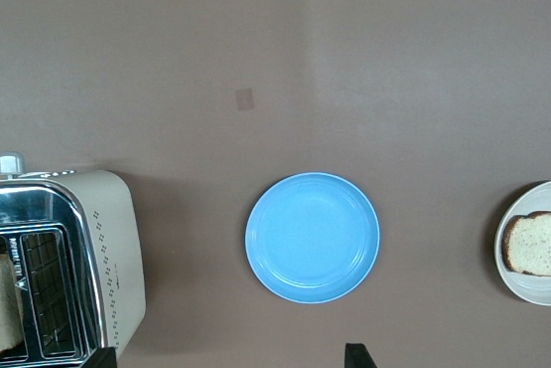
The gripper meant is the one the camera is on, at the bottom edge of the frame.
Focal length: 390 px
Aiming the tool tip at the toaster without moving forward requires 19 cm left and 3 cm up.
With the gripper as reference, the blue plate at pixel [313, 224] sits to the right.
The approach-axis offset between the TCP and the toaster is 23 cm.
